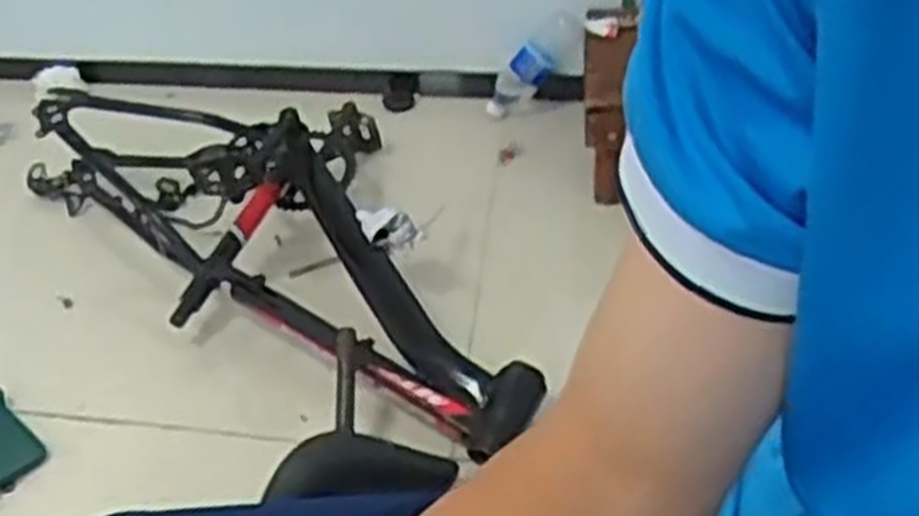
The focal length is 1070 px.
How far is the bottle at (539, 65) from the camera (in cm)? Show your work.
Opposite edges: (575, 16), (489, 115)
Actual size: about 22.1 cm
Size in the image = sqrt((575 - 489)^2 + (115 - 16)^2) = 131 px
Depth = focal length * actual size / size in the image = 1070 * 22.1 / 131 = 180.5 cm
